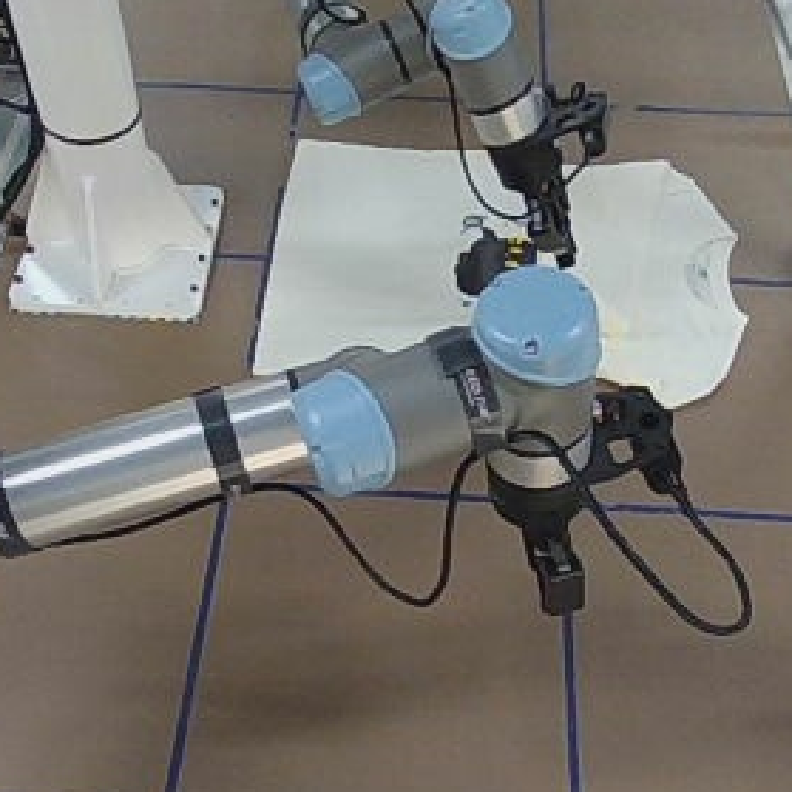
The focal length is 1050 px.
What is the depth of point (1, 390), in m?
1.336
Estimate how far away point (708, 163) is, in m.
1.620
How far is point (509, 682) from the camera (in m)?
1.104
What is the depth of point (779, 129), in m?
1.652
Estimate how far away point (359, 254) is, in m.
1.489
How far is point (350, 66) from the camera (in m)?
1.143
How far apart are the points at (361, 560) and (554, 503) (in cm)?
46.8
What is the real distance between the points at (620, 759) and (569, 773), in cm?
5.5
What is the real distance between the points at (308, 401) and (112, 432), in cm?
18.3
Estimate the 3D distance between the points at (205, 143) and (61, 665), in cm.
90.7
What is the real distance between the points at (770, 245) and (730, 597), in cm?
61.4
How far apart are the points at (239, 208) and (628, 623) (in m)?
0.839
